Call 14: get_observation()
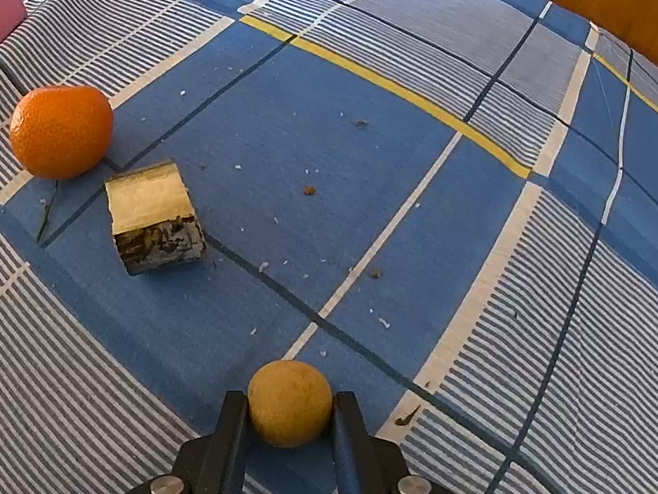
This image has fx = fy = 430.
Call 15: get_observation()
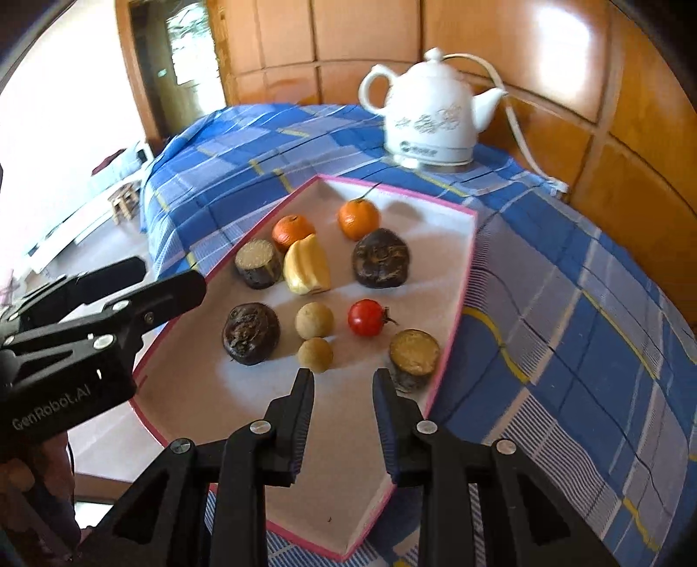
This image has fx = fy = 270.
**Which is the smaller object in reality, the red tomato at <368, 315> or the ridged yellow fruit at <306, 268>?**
the red tomato

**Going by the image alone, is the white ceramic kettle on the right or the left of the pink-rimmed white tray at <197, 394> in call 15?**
right

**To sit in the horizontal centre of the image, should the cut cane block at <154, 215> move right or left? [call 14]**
right

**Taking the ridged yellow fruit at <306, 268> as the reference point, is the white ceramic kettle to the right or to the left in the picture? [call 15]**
right

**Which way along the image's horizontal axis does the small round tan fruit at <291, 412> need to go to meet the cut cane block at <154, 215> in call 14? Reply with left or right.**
left

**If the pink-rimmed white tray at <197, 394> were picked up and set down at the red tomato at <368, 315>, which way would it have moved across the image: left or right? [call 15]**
right

